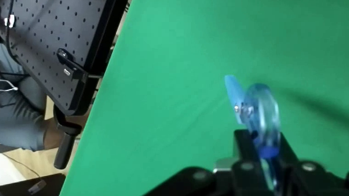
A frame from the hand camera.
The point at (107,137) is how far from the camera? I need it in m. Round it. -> About 0.55 metres
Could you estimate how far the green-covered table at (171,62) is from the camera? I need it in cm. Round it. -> About 46 centimetres
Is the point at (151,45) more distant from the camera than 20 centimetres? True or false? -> True
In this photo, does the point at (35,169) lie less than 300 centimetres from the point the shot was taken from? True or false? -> True
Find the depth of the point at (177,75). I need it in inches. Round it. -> About 18 inches
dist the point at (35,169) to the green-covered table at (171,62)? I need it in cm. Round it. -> About 204 centimetres
